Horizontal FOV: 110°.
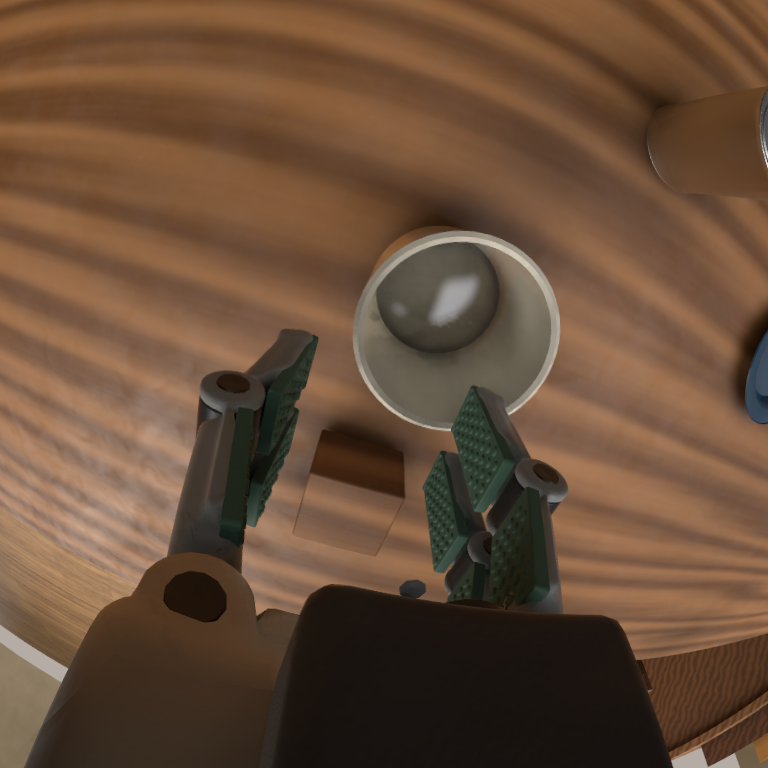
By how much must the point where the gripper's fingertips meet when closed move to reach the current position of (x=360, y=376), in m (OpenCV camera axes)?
(-0.011, -0.025, 0.120)

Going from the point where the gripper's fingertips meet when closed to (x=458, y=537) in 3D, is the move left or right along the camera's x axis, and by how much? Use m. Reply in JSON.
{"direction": "right", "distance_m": 0.026}

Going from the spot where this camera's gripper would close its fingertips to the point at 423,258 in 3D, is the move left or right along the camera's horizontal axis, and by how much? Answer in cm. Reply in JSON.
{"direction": "right", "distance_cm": 2.6}

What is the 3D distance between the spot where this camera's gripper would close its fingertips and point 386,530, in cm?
13.4

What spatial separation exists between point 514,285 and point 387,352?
7.3 cm

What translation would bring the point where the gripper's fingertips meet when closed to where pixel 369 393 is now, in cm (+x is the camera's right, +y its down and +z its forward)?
(-0.6, -1.4, 12.5)

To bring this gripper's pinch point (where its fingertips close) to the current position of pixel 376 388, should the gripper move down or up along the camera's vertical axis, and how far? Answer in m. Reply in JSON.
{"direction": "up", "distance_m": 0.018}

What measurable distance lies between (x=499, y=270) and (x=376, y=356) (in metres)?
0.086

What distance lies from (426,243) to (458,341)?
107 mm

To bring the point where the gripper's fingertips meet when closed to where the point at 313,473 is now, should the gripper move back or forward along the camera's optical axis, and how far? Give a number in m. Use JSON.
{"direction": "forward", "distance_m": 0.093}

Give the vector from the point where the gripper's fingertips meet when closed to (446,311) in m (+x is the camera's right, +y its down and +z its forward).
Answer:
(0.040, -0.062, 0.094)

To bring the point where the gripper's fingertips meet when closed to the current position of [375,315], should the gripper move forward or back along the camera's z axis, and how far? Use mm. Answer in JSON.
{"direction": "forward", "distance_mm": 77}

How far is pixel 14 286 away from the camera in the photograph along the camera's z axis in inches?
8.89

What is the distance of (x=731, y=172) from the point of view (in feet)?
0.406

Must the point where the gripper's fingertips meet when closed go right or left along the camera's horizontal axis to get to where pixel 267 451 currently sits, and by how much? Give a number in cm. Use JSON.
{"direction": "left", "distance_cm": 2.7}

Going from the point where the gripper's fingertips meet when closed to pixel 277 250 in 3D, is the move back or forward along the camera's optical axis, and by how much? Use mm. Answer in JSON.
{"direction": "forward", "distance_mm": 86}

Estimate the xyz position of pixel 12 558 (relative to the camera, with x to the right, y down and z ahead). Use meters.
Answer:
(-2.767, 1.300, 1.847)

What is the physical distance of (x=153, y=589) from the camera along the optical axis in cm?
4.0

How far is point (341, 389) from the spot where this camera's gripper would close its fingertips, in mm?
128

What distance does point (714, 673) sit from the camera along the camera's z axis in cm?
95.5
